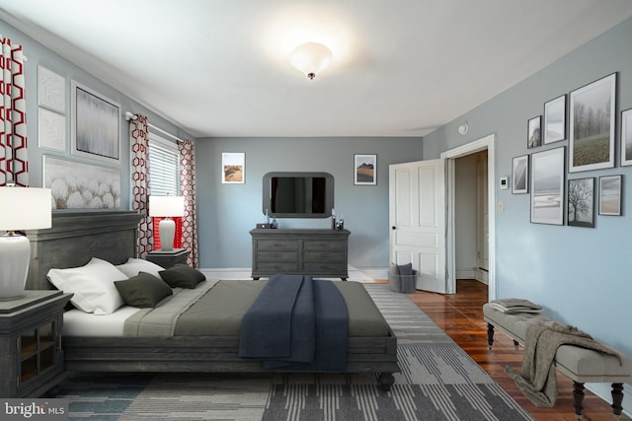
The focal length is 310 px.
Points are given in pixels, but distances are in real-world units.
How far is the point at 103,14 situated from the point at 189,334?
7.24ft

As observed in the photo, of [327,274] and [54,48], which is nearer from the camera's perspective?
[54,48]

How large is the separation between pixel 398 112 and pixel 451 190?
1478mm

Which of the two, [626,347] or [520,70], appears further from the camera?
[520,70]

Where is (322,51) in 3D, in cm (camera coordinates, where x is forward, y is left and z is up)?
(229, -5, 119)

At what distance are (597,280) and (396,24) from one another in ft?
7.69

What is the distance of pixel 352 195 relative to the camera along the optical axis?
5500 millimetres

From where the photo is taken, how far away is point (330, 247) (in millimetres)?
4828

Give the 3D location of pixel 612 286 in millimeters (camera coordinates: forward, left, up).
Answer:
(2139, -2065, -529)

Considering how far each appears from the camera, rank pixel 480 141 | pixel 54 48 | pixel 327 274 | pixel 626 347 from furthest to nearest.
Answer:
pixel 327 274 → pixel 480 141 → pixel 54 48 → pixel 626 347

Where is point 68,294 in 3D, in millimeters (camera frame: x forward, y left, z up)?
(2049, 1649, -560)

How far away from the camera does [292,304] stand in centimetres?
233

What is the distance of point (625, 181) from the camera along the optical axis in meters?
2.05

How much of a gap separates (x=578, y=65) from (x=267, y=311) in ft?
10.0

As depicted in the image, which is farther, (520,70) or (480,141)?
(480,141)

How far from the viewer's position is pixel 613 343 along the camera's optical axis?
2.12 m

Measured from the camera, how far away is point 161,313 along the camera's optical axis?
2223 millimetres

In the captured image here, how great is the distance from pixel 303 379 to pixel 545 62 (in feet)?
10.9

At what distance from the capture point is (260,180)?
5.46m

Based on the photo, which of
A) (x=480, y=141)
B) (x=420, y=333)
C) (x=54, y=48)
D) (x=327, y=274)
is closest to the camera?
(x=54, y=48)

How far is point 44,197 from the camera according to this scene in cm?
188

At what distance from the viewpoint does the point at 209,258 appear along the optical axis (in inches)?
215

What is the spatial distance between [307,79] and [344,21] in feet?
3.31
